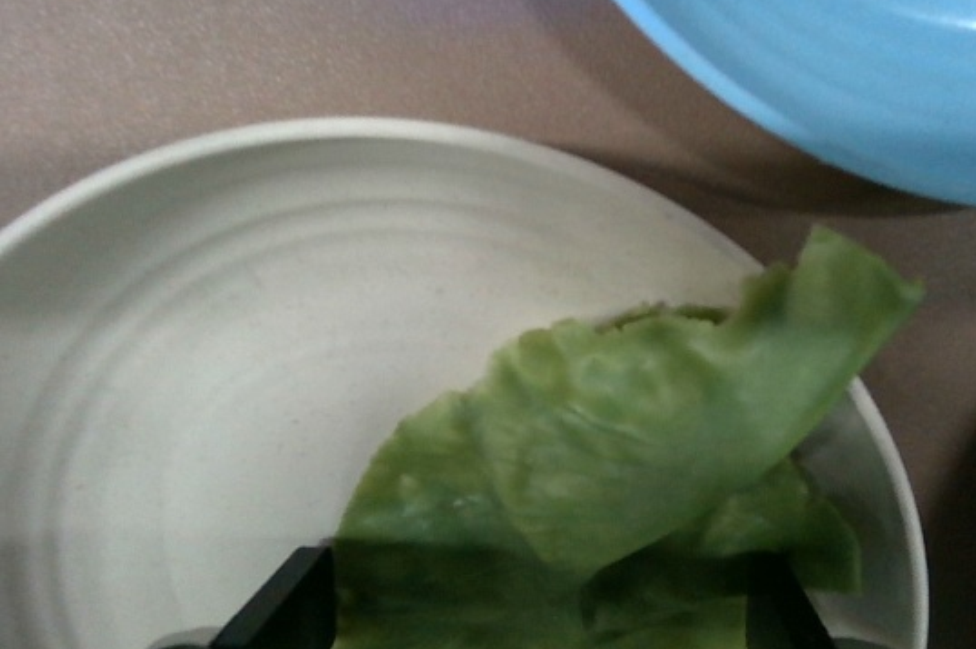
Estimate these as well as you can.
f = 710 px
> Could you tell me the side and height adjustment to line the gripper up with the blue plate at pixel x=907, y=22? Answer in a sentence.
Lining the jaws up with the blue plate at pixel x=907, y=22 requires a translation of 6.5 centimetres to the right and 11.6 centimetres up.
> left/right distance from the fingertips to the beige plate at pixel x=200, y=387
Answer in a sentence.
Measured sideways from the fingers, the position of the beige plate at pixel x=200, y=387 is 6.4 centimetres to the left.
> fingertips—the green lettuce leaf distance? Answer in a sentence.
From the fingertips, the distance to the green lettuce leaf comes to 5.5 centimetres.
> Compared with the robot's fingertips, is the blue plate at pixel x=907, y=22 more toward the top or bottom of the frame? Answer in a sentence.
The blue plate at pixel x=907, y=22 is nearer the top of the frame than the robot's fingertips.
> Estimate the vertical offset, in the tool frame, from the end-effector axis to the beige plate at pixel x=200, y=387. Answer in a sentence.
The TCP, moving up or down in the tool frame to center on the beige plate at pixel x=200, y=387, needs to go 5.2 centimetres up.
